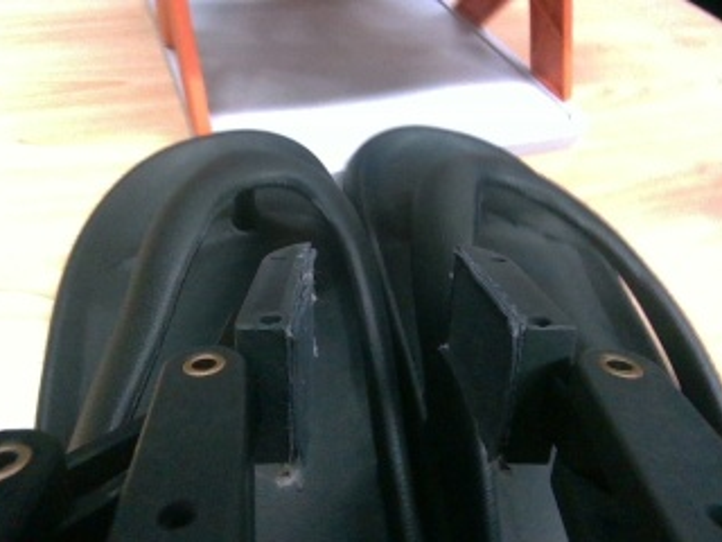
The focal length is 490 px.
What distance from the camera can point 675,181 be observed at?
31.0cm

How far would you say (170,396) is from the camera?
0.209 ft

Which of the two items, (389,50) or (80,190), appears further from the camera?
(389,50)

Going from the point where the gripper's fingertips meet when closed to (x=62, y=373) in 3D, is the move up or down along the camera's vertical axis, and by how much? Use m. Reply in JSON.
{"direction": "down", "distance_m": 0.029}

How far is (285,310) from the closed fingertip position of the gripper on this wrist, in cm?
3.9

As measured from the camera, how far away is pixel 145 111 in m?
0.28

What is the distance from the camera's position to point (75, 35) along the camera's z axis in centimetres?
32.7

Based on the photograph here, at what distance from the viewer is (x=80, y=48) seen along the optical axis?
0.32 m

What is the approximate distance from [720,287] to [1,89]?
412mm

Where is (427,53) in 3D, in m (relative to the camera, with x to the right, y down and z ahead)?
(0.048, -0.157, 0.355)

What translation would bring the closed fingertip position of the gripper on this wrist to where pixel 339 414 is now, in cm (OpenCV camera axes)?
(-1.2, 4.1, 5.1)

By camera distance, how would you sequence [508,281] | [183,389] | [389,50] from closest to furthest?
[183,389] < [508,281] < [389,50]

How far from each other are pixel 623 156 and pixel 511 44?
0.488 ft

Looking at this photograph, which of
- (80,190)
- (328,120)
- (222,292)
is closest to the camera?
(222,292)

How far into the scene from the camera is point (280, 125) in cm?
27.6

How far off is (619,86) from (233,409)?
1.380 ft

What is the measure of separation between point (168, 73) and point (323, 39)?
0.11 m

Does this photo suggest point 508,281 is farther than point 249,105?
No

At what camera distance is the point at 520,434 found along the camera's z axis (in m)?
0.08

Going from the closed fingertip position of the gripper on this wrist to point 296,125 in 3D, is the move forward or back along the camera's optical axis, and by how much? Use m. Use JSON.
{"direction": "forward", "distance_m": 0.164}

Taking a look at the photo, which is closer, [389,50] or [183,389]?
[183,389]

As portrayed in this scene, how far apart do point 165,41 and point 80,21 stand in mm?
88

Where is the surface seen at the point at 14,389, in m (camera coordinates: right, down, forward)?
(-0.126, 0.043, 0.172)

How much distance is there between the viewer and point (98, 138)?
261 millimetres

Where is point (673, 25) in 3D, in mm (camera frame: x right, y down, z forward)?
(305, -240, 490)

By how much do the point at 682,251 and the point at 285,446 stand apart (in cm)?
26.7

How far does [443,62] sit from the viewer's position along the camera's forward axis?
1.146ft
